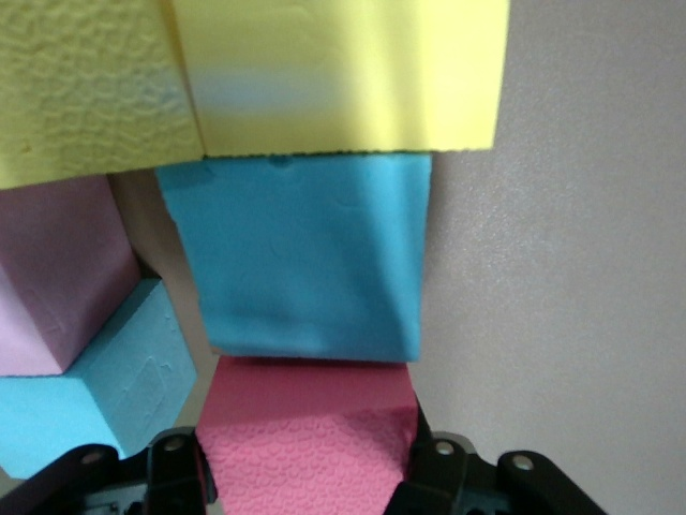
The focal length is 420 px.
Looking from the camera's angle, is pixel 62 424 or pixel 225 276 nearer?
pixel 225 276

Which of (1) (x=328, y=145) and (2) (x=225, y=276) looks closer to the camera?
(1) (x=328, y=145)

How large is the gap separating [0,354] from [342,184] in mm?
120

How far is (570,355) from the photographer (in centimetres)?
18.1

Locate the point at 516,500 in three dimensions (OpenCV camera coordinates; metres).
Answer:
(0.040, 0.057, 0.098)

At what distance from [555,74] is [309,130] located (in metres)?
0.09

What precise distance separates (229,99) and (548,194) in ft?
0.37

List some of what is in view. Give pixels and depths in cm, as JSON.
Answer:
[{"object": "blue block", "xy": [306, 252], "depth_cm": 10.0}, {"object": "red block", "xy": [312, 440], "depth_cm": 11.4}]

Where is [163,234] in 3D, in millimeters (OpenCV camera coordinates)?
(-74, -11, 167)

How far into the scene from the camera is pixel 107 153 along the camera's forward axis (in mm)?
87

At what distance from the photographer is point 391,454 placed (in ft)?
0.39

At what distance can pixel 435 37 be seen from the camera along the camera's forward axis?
72 mm

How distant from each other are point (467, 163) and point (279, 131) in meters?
0.08

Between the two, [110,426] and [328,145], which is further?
[110,426]

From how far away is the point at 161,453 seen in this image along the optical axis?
4.32 inches

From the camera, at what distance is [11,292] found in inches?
4.48

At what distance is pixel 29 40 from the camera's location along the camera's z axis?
0.248 feet

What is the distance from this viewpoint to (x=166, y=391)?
0.18 meters
